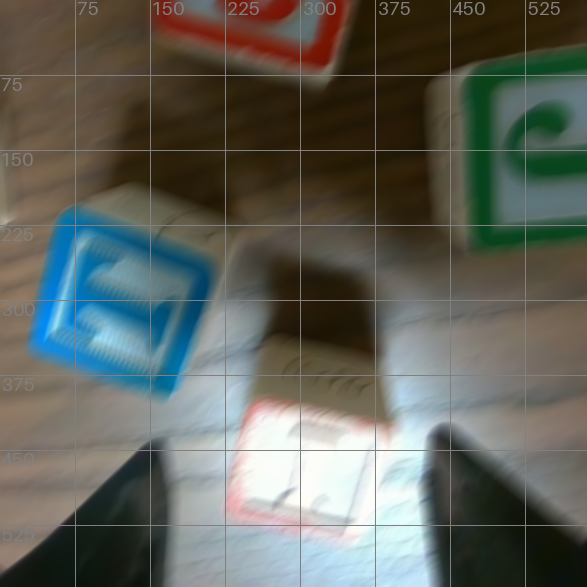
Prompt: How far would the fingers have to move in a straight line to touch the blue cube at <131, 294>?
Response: I estimate 4.4 centimeters.

